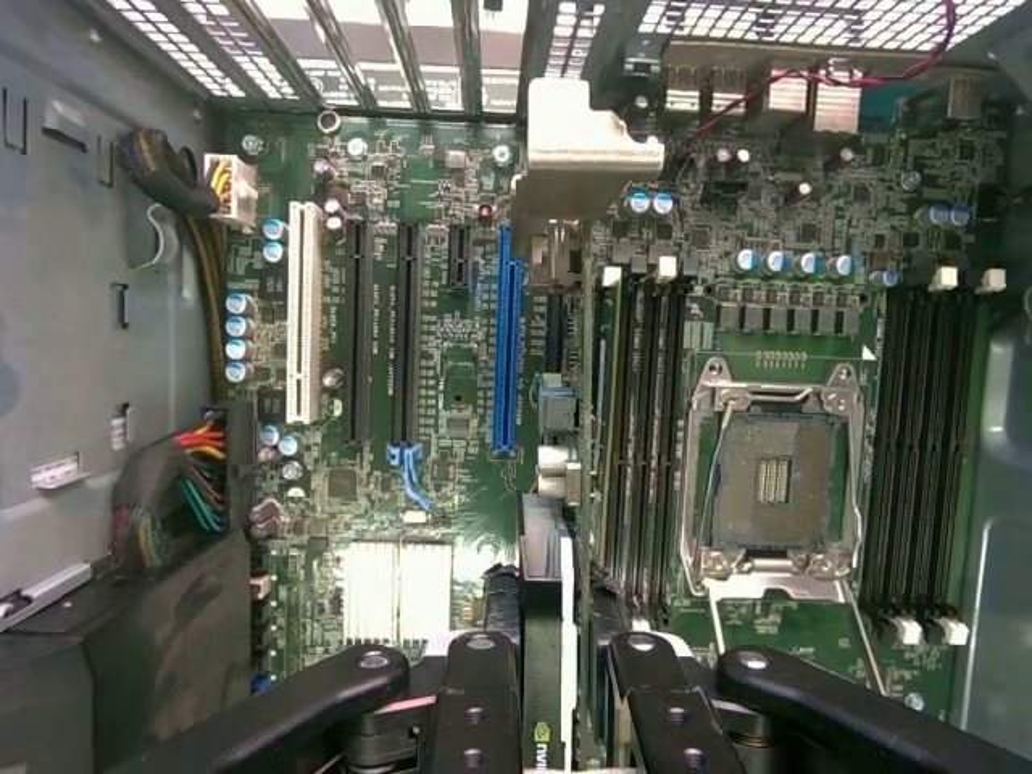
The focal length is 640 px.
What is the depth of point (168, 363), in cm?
22.9
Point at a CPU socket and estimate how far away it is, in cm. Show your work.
Position in the image: (773, 484)
Opposite edges: (769, 589), (775, 382)
Apparent size = √((775 − 769)² + (589 − 382)²) = 207 px
Real size ≈ 8.7 cm
Distance = focal length × real size / apparent size = 640 × 8.7 / 207 = 26.9 cm
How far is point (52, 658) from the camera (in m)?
0.14
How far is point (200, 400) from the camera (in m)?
0.25
